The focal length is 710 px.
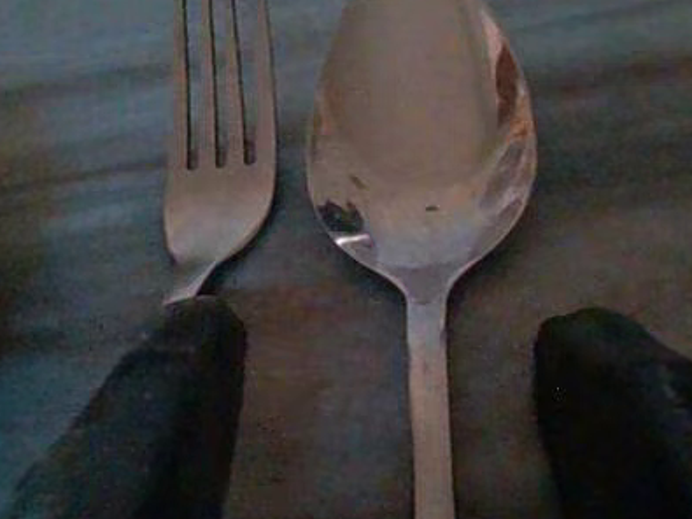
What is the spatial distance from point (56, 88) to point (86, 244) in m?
0.054

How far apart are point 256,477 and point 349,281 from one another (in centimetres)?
3.6

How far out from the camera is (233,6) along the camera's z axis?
167mm

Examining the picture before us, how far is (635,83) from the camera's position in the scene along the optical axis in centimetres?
13.5

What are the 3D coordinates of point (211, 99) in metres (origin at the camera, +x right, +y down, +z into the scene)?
(-0.028, -0.033, 0.146)

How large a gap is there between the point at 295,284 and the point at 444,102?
0.041 meters

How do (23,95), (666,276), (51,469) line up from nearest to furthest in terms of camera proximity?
(51,469)
(666,276)
(23,95)

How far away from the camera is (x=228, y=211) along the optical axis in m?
0.124

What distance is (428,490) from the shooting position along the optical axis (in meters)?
0.088

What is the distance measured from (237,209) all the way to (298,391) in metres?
0.036

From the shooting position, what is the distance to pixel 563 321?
0.333ft

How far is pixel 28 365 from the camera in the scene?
0.114 m

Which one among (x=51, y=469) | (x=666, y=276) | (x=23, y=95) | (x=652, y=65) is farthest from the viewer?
(x=23, y=95)

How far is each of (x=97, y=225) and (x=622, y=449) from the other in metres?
0.099

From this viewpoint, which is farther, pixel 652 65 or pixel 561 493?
pixel 652 65

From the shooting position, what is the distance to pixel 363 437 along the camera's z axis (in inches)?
3.89

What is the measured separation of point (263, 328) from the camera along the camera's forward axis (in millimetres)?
114

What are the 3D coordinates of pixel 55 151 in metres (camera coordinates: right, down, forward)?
(-0.062, -0.023, 0.149)

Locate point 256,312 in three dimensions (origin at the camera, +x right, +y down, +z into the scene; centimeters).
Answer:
(-1.5, 0.9, 11.6)

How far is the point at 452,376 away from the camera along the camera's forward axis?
10.3cm

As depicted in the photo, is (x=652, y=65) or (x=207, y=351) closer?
(x=207, y=351)

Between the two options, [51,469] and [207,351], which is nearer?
[51,469]
